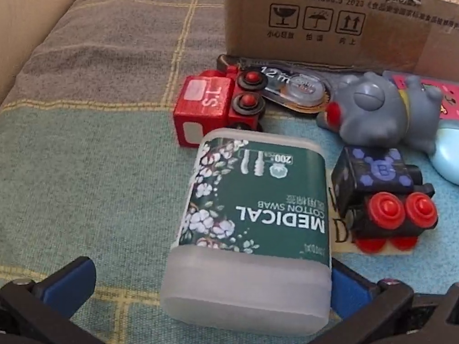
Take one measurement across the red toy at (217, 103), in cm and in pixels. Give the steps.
True span ~ 5.1 cm
Endpoints: (173, 116), (260, 92)
Span in pixels = sqrt((260 - 173)**2 + (116 - 92)**2) = 90 px
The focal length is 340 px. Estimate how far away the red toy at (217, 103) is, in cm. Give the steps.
Distance = focal length * true span / span in pixels = 340 * 5.1 / 90 = 19.3 cm
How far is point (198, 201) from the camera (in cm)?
13.0
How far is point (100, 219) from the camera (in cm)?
17.7
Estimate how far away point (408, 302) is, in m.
0.078
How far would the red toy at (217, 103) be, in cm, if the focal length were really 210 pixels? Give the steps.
Distance = focal length * true span / span in pixels = 210 * 5.1 / 90 = 11.9 cm
